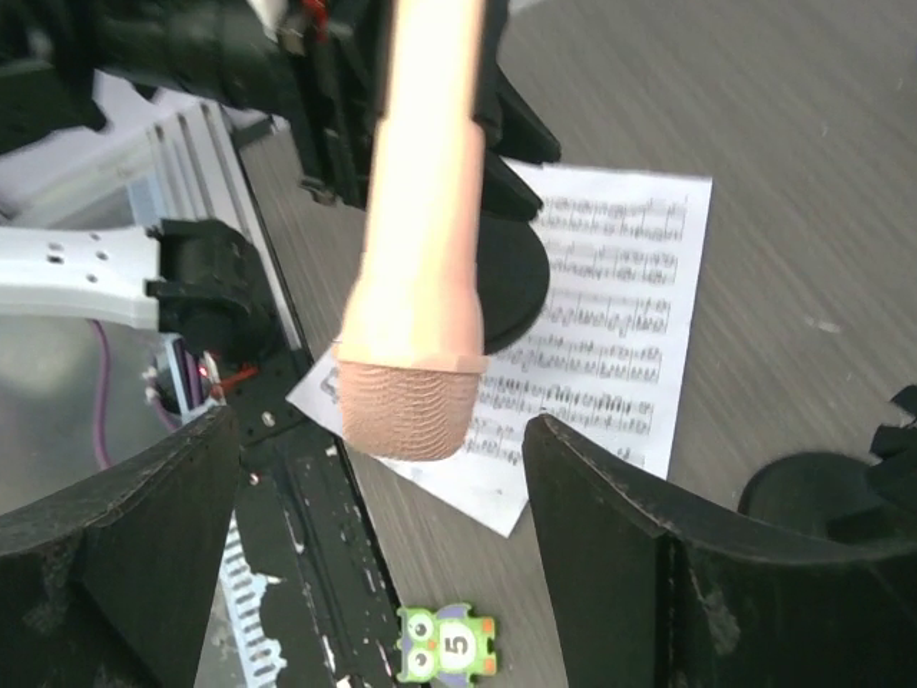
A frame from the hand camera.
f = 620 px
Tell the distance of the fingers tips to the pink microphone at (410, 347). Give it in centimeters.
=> 3.2 centimeters
